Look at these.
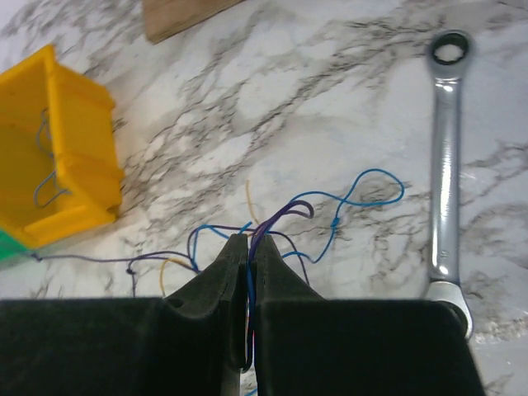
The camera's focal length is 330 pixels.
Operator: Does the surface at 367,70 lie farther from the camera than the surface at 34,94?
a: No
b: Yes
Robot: a: No
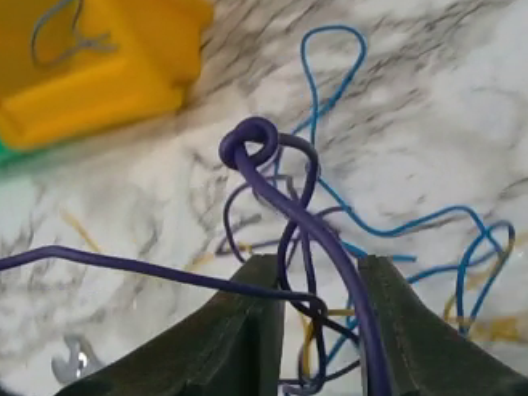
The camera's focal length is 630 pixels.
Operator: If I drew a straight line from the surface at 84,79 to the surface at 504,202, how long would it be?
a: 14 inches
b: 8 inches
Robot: b: 8 inches
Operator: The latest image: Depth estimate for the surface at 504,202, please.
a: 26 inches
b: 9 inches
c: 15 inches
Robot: b: 9 inches
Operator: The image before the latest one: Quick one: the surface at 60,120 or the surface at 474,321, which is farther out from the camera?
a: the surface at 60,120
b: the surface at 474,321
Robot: a: the surface at 60,120
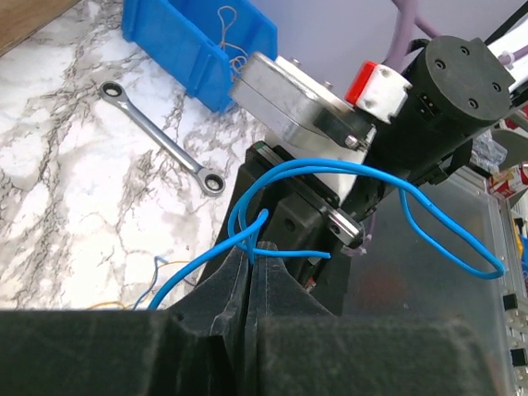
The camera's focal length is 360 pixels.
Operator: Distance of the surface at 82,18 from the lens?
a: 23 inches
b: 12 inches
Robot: a: 23 inches
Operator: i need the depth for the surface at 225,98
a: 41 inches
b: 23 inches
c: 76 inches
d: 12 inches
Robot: b: 23 inches
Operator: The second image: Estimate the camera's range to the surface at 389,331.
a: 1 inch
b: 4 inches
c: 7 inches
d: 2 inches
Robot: b: 4 inches
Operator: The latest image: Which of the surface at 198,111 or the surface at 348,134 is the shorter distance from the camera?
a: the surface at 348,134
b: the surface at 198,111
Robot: a: the surface at 348,134
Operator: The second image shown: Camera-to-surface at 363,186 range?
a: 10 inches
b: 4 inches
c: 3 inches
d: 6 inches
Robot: a: 10 inches
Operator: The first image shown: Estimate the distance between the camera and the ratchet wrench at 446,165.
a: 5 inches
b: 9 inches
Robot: b: 9 inches
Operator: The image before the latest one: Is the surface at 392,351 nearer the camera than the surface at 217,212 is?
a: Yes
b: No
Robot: a: Yes
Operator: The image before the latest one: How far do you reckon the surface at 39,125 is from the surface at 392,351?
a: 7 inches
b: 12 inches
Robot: b: 12 inches
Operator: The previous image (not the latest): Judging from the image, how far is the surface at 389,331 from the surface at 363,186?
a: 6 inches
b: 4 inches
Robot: a: 6 inches
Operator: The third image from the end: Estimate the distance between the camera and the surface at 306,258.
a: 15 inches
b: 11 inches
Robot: b: 11 inches
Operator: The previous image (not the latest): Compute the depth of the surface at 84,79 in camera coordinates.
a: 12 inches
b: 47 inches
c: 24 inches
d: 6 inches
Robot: a: 12 inches
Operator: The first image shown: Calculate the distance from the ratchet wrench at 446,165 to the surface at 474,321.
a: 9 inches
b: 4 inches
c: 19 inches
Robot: b: 4 inches
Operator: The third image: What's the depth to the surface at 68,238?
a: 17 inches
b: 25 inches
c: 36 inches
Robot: a: 17 inches
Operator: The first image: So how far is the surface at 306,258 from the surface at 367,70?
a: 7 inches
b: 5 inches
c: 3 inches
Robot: a: 7 inches
